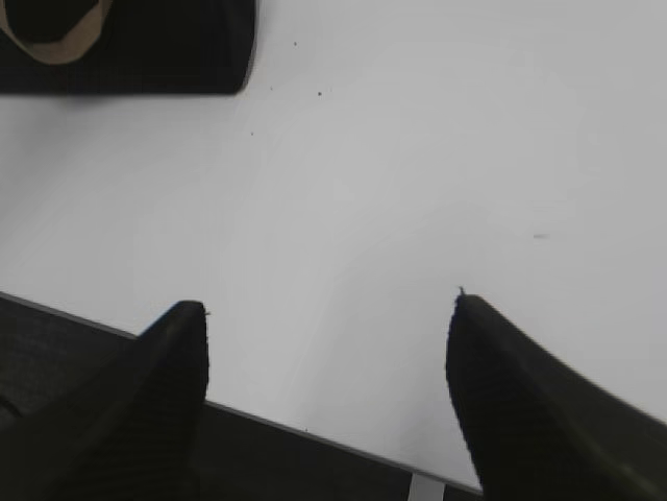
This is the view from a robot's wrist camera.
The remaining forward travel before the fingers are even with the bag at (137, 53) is 314 mm.
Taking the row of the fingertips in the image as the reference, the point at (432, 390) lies below it.
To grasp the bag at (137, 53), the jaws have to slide left.
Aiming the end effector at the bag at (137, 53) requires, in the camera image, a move up.
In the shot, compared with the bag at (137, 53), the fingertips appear lower.
